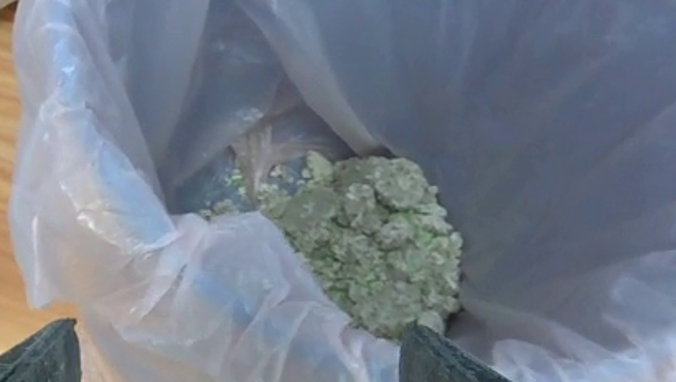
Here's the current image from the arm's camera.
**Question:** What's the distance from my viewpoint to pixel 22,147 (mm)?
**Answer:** About 183 mm from the camera.

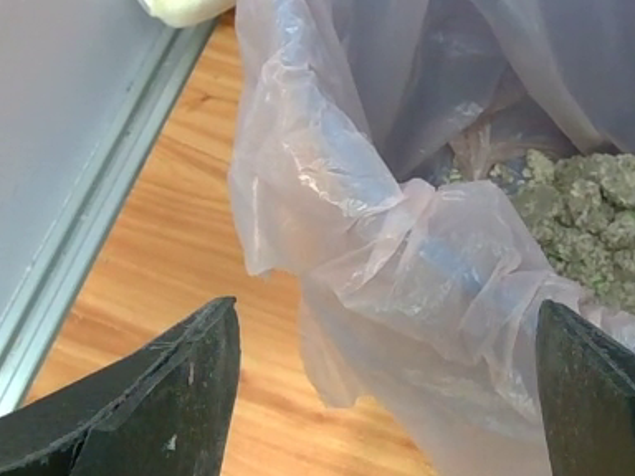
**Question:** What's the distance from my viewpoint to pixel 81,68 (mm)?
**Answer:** About 497 mm from the camera.

